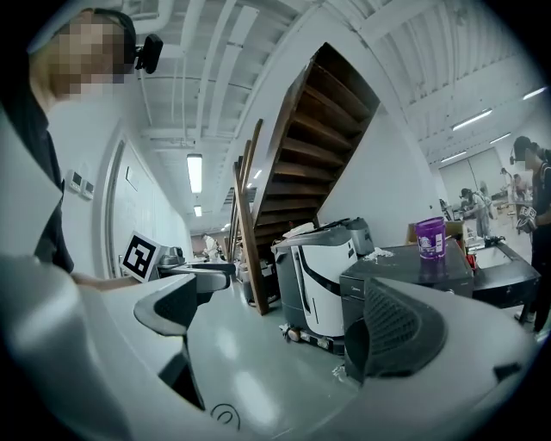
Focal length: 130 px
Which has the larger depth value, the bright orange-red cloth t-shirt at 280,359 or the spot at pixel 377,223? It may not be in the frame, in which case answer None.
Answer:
None
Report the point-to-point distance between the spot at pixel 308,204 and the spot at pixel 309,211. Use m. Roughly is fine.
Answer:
0.3 meters
